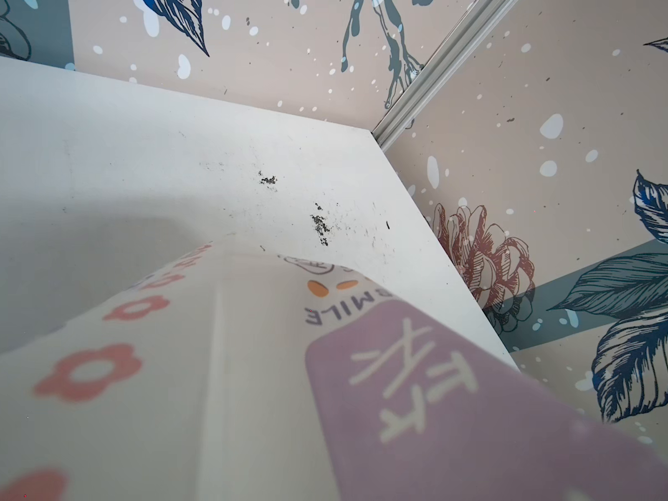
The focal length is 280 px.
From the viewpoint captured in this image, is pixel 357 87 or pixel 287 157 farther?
pixel 357 87

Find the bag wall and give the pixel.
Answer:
(261, 411)

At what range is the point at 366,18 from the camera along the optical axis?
436mm

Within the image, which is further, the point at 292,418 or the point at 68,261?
the point at 68,261

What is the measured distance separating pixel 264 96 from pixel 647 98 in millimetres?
537

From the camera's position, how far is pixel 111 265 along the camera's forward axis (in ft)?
0.712

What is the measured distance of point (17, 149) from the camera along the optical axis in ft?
0.704

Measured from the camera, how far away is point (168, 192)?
27.8 centimetres

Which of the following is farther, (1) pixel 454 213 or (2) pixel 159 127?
(1) pixel 454 213

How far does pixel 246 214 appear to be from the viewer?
1.066 feet

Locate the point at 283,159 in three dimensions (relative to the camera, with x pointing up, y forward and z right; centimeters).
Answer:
(12.8, 41.4, -7.7)

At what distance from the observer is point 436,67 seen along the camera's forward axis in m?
0.578

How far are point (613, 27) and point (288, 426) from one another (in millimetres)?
624

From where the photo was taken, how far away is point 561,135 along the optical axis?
0.472m

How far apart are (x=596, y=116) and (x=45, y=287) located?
67.7cm

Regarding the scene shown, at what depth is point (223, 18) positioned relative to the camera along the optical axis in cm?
33.6

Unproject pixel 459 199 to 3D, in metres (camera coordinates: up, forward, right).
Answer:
(0.099, 0.600, 0.255)

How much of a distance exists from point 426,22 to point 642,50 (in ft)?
0.964
